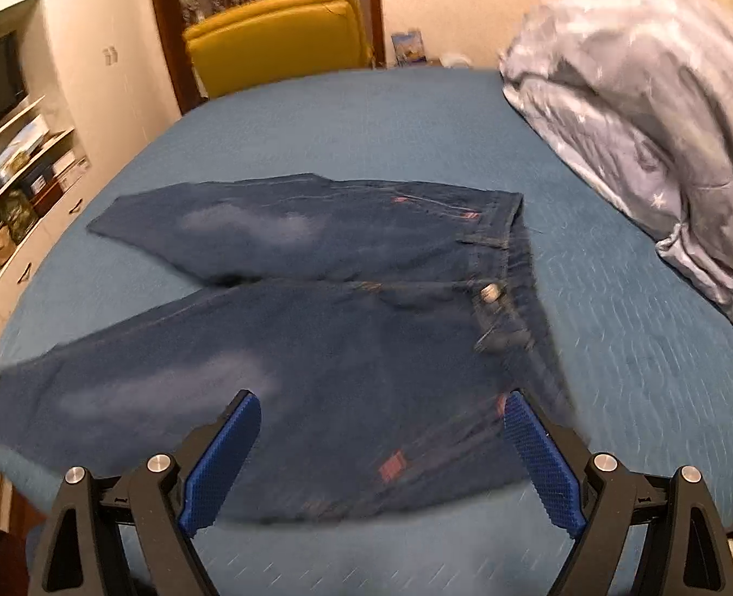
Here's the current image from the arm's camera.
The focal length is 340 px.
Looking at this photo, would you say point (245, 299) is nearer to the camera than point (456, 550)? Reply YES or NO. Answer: NO
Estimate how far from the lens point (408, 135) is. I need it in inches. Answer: 25.7
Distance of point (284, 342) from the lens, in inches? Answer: 11.2
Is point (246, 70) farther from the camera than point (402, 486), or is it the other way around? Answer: point (246, 70)
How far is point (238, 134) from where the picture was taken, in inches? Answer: 32.0
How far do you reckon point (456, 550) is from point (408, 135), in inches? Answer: 27.8
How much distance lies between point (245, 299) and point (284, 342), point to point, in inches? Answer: 2.7
